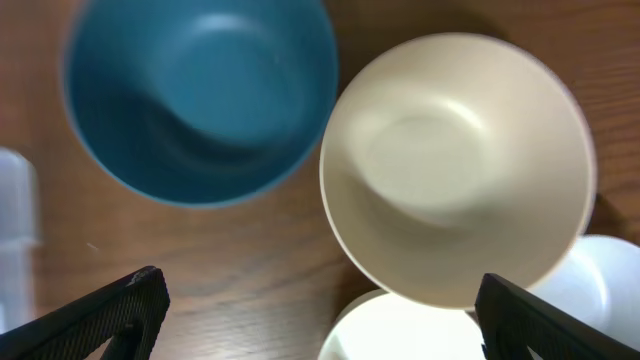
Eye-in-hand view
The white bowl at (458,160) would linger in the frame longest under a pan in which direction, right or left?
Right.

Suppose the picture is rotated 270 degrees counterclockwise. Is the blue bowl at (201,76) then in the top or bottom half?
Top.

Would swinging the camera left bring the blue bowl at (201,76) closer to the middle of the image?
Yes.

